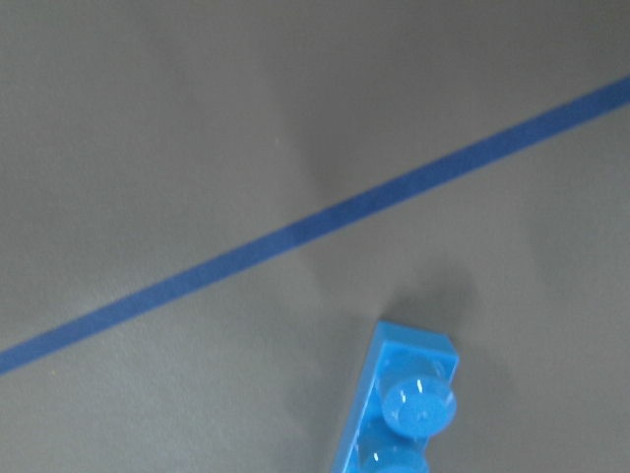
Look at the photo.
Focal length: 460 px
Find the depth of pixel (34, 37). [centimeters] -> Approximately 16.7 centimeters.
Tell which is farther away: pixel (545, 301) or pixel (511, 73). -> Pixel (545, 301) lies farther out.
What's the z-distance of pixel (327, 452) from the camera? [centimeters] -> It's 22.0 centimeters away.
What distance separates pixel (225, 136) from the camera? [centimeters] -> Roughly 17.7 centimeters.
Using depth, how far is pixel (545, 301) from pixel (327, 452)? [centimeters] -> Estimated: 12.2 centimeters.
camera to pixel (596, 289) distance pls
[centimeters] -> Pixel (596, 289) sits about 19.4 centimeters away.
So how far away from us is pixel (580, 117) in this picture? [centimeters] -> 17.3 centimeters from the camera.
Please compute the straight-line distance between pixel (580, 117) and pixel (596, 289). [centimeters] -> roughly 7.3 centimeters
